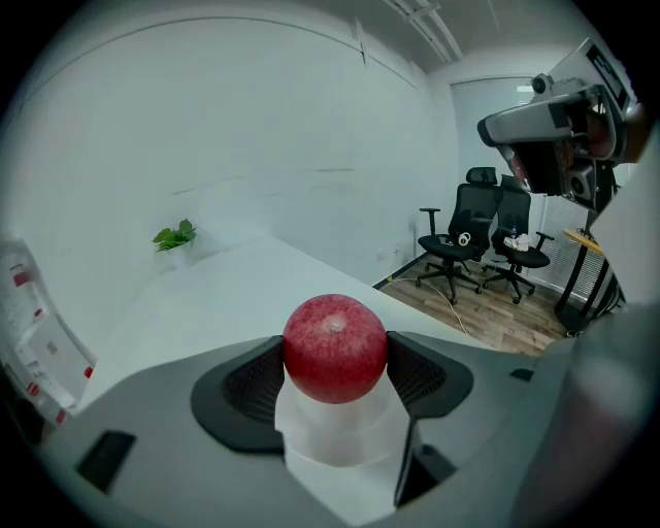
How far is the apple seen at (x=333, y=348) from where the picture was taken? Looking through the camera, the apple seen at (x=333, y=348) is about 2.6 in away.
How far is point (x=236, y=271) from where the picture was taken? Looking through the camera, point (x=236, y=271) is about 16.1 in away.
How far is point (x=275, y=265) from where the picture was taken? Looking through the camera, point (x=275, y=265) is about 16.5 in away.
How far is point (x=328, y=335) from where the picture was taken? Looking through the camera, point (x=328, y=335) is about 2.7 in away.
